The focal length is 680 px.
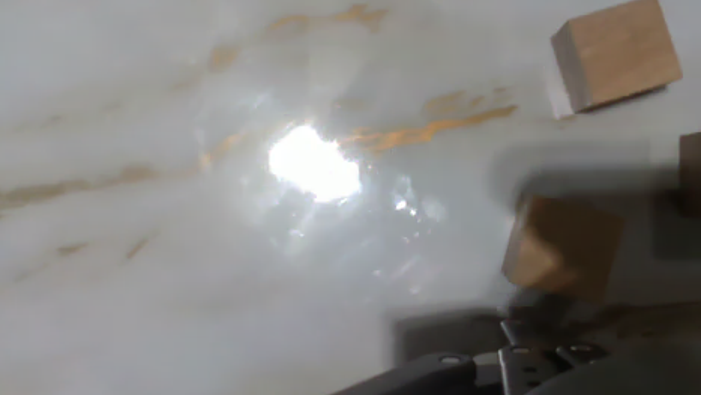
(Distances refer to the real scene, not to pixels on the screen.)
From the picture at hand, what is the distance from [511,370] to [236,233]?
0.14 metres

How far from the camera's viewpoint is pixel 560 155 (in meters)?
0.24

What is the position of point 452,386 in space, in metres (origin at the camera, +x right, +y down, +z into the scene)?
(0.021, 0.039, 0.138)

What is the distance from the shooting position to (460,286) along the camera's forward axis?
24.8 cm

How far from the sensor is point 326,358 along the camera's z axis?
253 mm

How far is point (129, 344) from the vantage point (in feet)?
0.85

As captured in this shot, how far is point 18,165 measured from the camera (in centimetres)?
26.3

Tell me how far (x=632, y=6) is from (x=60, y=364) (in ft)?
0.78

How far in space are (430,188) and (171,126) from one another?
0.321 feet

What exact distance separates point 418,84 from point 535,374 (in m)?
0.14

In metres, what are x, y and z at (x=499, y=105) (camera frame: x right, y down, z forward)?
(0.055, -0.034, 0.246)

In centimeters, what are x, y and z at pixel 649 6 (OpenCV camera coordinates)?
(9.6, -6.2, 21.2)

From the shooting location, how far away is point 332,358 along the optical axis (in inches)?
9.95

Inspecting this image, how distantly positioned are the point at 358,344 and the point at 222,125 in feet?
0.31

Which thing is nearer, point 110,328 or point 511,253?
point 511,253

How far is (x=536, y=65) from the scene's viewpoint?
0.24m

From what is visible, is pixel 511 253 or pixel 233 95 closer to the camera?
pixel 511 253

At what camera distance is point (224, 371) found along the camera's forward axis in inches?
10.11

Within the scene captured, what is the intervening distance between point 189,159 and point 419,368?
146mm

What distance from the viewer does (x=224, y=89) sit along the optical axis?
0.26 metres
